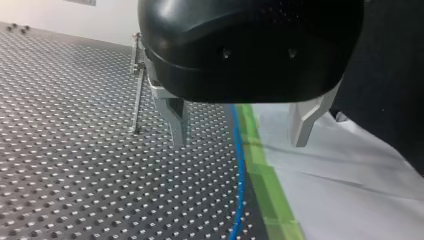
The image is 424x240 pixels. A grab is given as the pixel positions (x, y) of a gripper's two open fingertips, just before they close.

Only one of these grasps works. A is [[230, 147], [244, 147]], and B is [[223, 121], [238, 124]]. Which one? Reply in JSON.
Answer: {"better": "A", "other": "off_balance"}

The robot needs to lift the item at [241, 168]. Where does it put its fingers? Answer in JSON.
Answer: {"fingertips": [[230, 145], [245, 149]]}

